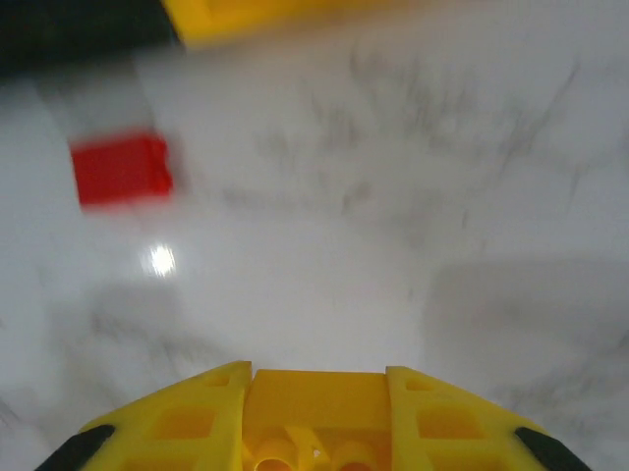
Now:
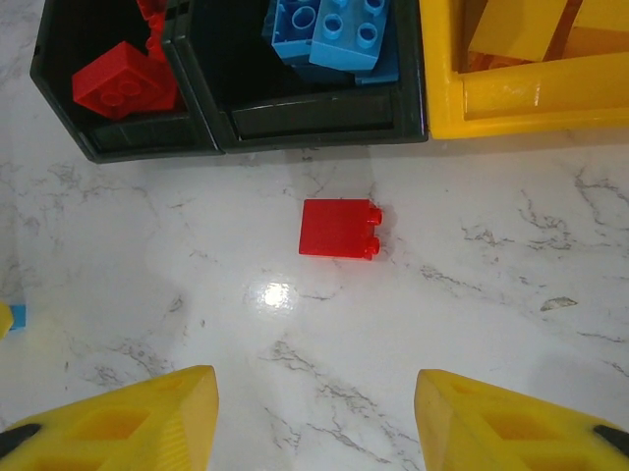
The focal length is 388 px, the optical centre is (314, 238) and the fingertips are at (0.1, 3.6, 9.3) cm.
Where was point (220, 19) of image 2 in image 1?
out of view
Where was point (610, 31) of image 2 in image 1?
out of view
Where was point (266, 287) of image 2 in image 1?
[59, 253]
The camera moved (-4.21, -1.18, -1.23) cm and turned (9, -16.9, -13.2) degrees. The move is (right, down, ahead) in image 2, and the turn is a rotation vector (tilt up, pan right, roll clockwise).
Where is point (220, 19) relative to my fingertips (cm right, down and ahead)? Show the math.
Match in image 1: out of view, so can't triangulate
Depth ≈ 21.2 cm
Right of the camera ≈ -5.2 cm
Down from the camera ≈ -12.2 cm
From the fingertips = (right, down, depth) - fingertips = (-5.2, -12.2, 21.2) - (0.1, 3.6, 9.3) = (-5.3, -15.8, 11.9) cm
Is that point where the fingertips would close? no
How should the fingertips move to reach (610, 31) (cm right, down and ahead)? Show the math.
Match in image 1: out of view, so can't triangulate
Depth ≈ 15.6 cm
Right of the camera = (x - centre x) * depth / focal length = (610 - 314) * 15.6 / 388 = 11.9 cm
Down from the camera = (y - centre y) * depth / focal length = (31 - 238) * 15.6 / 388 = -8.3 cm
From the fingertips = (right, down, depth) - fingertips = (11.9, -8.3, 15.6) - (0.1, 3.6, 9.3) = (11.8, -11.9, 6.3) cm
Is that point where the fingertips would close? no
